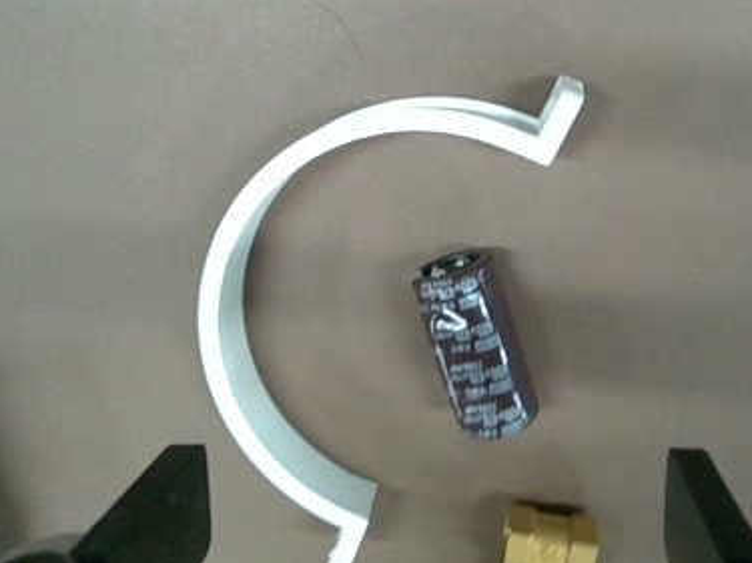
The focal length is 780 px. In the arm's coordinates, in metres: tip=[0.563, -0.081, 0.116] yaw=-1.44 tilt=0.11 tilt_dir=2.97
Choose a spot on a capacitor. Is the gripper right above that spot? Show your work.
Capacitor: pixel (474, 343)
Spot straight below the gripper: (464, 325)
Gap right in the image ≈ 0.003 m
Gap up in the image ≈ -0.006 m
Image right, in the arm's axes = (cos(yaw), sin(yaw)) = (cos(-1.44), sin(-1.44)) = (0.130, -0.991)
Image up, in the arm's axes = (-sin(yaw), cos(yaw)) = (0.991, 0.130)
Move = gap right × image right + gap up × image up = 0.003 × (0.130, -0.991) + (-0.006) × (0.991, 0.130) = (-0.006, -0.004) m
New position = tip + move = (0.563, -0.081) + (-0.006, -0.004) = (0.557, -0.085) m
Distance to move = √((-0.006)² + (-0.004)²) = 0.007 m
Lined up (within 0.02 m)? 0.007 < 0.02, so yes
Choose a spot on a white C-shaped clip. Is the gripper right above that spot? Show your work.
White C-shaped clip: pixel (225, 331)
Spot straight below the gripper: (464, 325)
Gap right in the image ≈ -0.085 m
Gap up in the image ≈ -0.006 m
Image right, in the arm's axes = (cos(yaw), sin(yaw)) = (cos(-1.44), sin(-1.44)) = (0.130, -0.991)
Image up, in the arm's axes = (-sin(yaw), cos(yaw)) = (0.991, 0.130)
Move = gap right × image right + gap up × image up = -0.085 × (0.130, -0.991) + (-0.006) × (0.991, 0.130) = (-0.017, 0.083) m
New position = tip + move = (0.563, -0.081) + (-0.017, 0.083) = (0.546, 0.002) m
Distance to move = √((-0.017)² + 0.083²) = 0.085 m
Lined up (within 0.02 m)? 0.085 ≥ 0.02, so no
